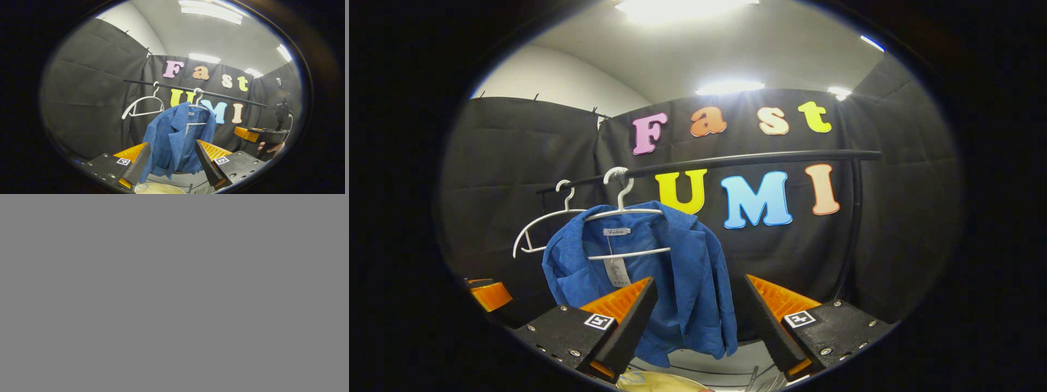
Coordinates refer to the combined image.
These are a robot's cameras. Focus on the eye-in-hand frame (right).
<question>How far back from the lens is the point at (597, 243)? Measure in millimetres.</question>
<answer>298mm</answer>
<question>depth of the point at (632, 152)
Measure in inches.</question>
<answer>44.5in</answer>
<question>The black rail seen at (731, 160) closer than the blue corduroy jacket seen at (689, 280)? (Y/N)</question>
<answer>Y</answer>
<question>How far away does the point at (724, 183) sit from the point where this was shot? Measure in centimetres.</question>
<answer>96.3cm</answer>
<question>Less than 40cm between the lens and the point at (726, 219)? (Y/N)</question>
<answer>N</answer>
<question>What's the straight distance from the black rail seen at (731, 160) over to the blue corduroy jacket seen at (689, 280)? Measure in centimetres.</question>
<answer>28.0cm</answer>
